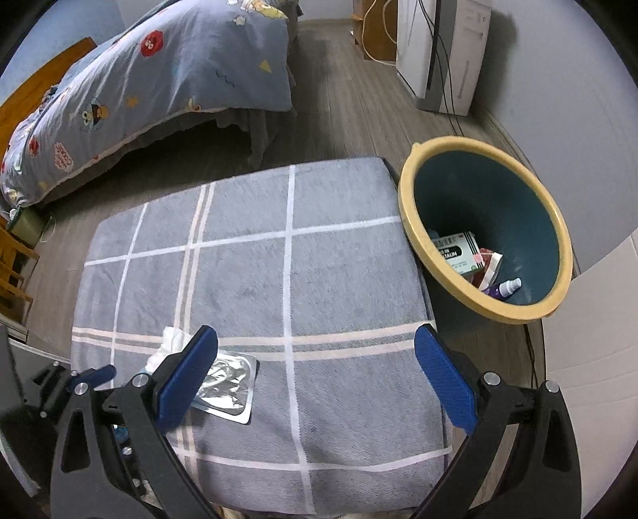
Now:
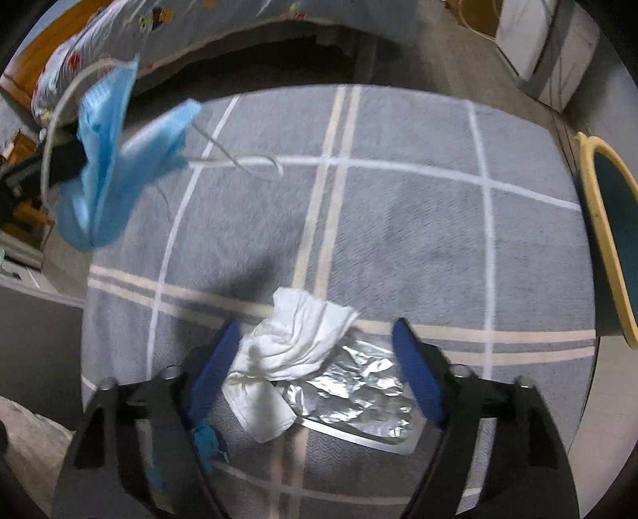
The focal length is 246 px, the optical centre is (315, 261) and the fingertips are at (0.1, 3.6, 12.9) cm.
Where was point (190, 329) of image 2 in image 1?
[131, 356]
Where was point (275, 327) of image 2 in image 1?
[163, 348]
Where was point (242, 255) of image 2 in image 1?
[151, 310]
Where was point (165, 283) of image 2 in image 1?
[116, 332]
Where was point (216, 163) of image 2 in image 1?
[136, 255]
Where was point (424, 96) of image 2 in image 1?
[257, 176]
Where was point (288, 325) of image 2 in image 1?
[169, 347]
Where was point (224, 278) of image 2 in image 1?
[143, 324]
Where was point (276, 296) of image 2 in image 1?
[164, 331]
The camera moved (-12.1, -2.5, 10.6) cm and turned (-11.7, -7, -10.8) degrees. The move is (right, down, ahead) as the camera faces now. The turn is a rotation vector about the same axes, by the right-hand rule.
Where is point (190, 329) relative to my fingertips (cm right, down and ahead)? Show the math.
Same point in image 1: (131, 356)
Lens distortion: too large to triangulate
Depth ≈ 15.8 cm
Right of the camera ≈ -9.2 cm
Down from the camera ≈ 5.0 cm
Offset = (right, down, depth) - fingertips = (-9.2, 5.0, 15.8) - (0.1, 3.6, 12.9) = (-9.3, 1.4, 2.9) cm
Is that point where the fingertips would close? no
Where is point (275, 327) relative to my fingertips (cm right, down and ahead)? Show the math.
Same point in image 1: (163, 348)
Lens distortion: too large to triangulate
Depth ≈ 13.6 cm
Right of the camera ≈ -2.3 cm
Down from the camera ≈ 3.8 cm
Offset = (right, down, depth) - fingertips = (-2.3, 3.8, 13.6) - (0.1, 3.6, 12.9) = (-2.4, 0.2, 0.7) cm
Is that point where the fingertips would close? maybe
